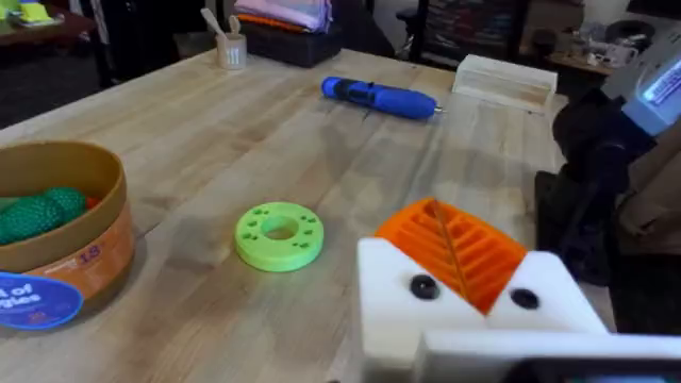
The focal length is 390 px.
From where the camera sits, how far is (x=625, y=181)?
37.3 cm

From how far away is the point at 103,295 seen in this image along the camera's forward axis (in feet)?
1.028

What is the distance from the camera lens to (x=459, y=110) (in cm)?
72.2

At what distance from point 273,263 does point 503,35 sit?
1.632m

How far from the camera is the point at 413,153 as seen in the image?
571 millimetres

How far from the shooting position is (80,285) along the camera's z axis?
0.287 meters

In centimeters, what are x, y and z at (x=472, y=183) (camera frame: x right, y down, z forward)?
(18.1, -1.6, 51.9)

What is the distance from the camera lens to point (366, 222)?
1.430ft

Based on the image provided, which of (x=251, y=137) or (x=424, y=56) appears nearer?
(x=251, y=137)

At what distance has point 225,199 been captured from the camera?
1.476 ft

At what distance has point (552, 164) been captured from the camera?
582mm

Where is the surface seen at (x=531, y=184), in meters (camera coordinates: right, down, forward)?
(0.265, -0.015, 0.530)

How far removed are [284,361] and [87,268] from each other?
0.161 meters

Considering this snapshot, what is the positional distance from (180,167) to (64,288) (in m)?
0.239

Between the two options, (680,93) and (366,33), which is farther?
(366,33)

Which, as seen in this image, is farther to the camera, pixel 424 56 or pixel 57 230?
pixel 424 56

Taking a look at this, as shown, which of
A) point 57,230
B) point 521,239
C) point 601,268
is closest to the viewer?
point 57,230

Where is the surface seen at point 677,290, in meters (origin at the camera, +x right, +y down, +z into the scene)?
(1.162, 0.327, 1.325)

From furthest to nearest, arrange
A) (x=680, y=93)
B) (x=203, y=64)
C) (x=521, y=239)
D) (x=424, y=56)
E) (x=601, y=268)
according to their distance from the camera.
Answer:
(x=424, y=56), (x=203, y=64), (x=521, y=239), (x=601, y=268), (x=680, y=93)

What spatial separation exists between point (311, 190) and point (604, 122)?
0.312 metres

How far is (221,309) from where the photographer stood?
330 mm

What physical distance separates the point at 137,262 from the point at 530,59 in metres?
1.766

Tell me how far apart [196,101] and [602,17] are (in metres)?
1.912
